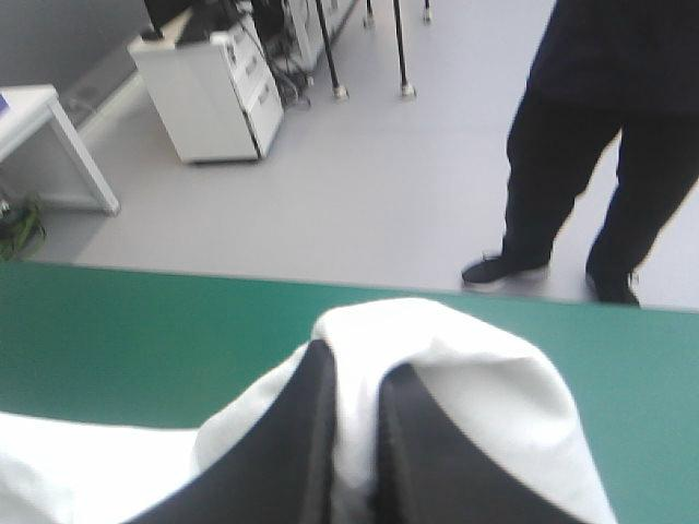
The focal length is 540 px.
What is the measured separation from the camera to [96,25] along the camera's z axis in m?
3.173

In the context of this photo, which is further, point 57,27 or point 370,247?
point 57,27

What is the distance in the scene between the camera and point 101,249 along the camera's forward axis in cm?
219.3

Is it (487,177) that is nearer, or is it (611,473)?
(611,473)

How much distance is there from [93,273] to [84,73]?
268.9 centimetres

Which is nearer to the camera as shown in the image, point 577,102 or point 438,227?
point 577,102

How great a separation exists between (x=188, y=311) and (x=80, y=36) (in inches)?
113.86

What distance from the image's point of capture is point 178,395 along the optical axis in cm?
67.0

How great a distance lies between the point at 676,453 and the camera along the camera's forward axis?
20.74 inches

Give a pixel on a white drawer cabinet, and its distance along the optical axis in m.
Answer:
(213, 92), 2.245 m

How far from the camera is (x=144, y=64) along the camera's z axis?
2207 mm

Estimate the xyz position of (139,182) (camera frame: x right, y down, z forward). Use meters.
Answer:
(-0.965, -0.249, 2.507)

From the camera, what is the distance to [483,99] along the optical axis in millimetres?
2548

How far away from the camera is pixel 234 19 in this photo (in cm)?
219.6

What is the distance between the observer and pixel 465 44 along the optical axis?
3007mm

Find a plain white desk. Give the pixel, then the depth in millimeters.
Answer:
(45, 121), 1994 millimeters

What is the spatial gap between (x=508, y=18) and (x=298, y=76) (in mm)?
1296

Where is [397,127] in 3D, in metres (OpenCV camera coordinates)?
(0.225, -0.505, 2.487)

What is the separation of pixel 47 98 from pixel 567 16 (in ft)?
5.963
